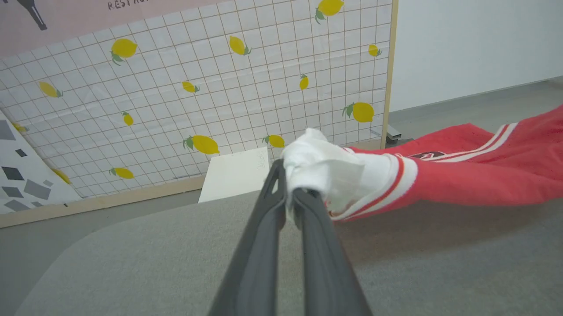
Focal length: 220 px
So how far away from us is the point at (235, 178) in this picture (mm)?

689 millimetres

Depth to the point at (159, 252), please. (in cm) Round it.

25 centimetres

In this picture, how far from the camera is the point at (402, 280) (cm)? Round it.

17 centimetres

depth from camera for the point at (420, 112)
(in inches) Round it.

40 inches

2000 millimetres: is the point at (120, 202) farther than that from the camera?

no

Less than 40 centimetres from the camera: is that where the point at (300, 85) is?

no

